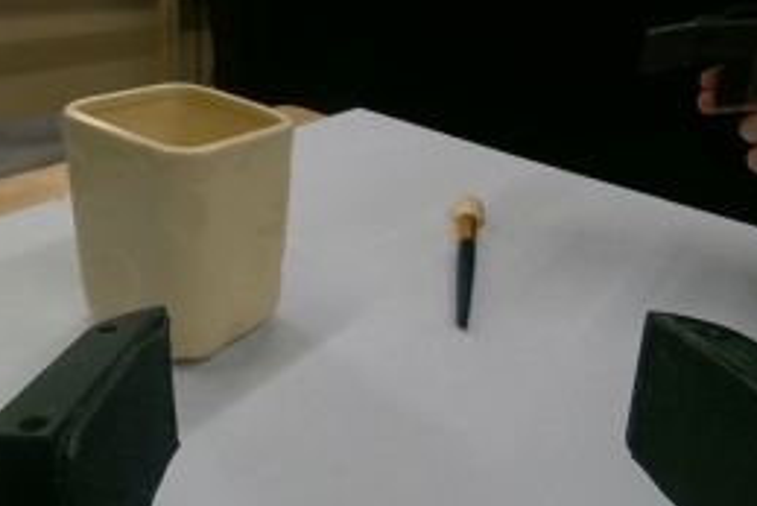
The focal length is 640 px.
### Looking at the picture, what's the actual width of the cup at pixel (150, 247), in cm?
9.8 cm

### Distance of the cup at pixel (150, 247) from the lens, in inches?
10.9 in

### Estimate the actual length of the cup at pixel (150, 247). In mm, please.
142 mm

